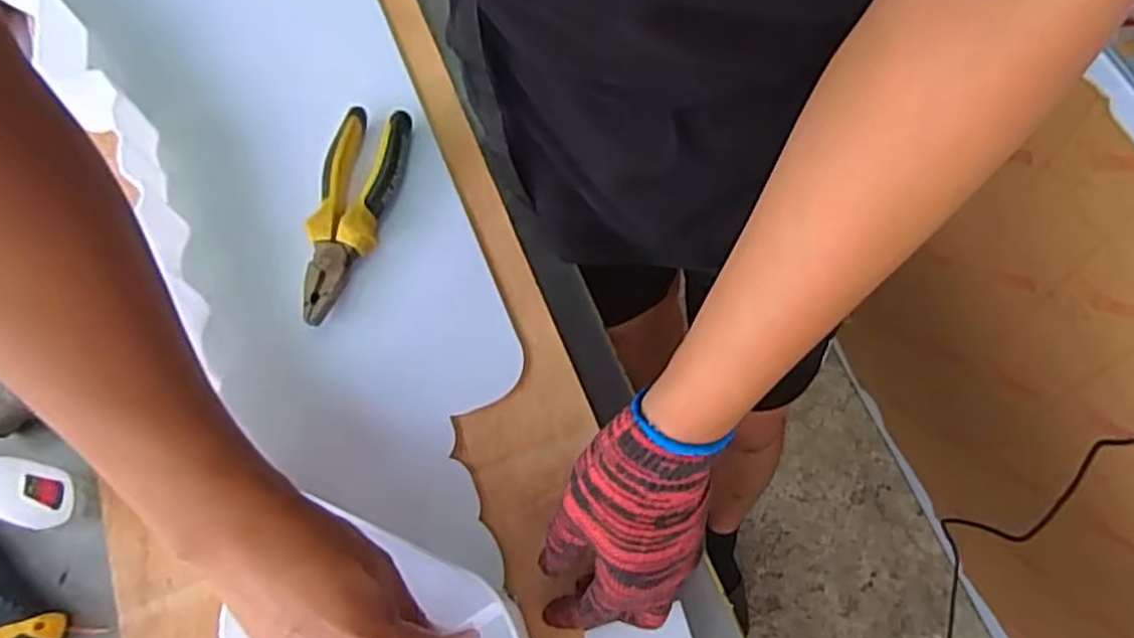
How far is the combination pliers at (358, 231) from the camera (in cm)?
55.1
